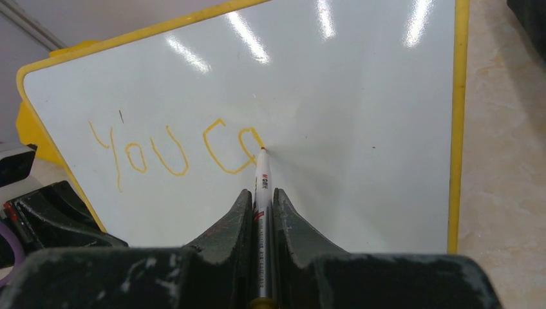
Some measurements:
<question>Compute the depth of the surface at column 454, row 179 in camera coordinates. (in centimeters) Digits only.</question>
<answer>17.4</answer>
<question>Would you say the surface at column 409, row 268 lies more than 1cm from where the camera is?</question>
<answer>Yep.</answer>
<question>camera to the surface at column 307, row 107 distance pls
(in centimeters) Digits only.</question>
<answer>18.1</answer>
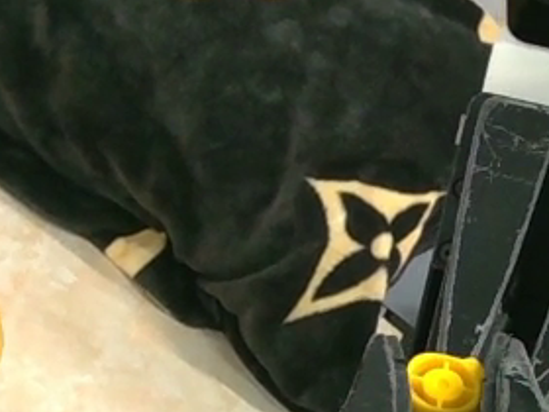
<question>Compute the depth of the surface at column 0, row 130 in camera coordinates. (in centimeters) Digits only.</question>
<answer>67.5</answer>
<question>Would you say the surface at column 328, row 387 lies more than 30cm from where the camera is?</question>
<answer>Yep.</answer>
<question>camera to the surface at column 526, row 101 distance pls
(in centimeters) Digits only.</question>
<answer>21.9</answer>
